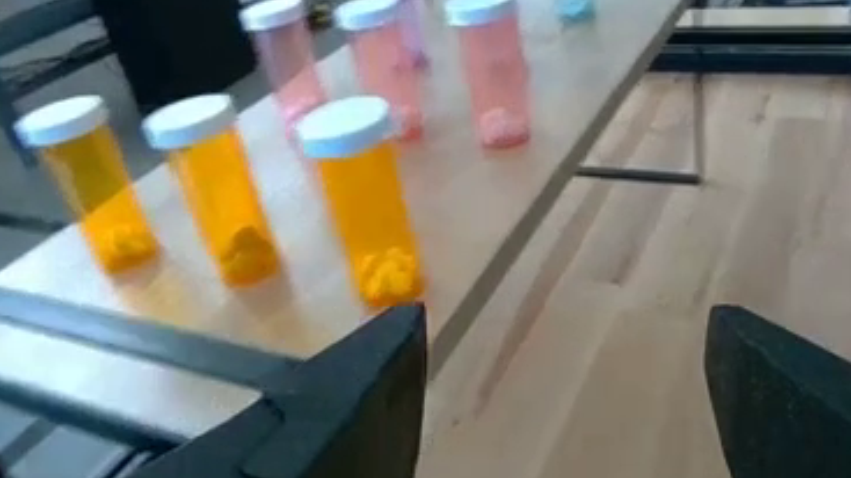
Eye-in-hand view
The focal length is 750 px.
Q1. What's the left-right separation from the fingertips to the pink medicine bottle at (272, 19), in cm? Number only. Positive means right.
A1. -12

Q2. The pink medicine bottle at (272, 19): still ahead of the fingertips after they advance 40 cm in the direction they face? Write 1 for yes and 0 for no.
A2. 0

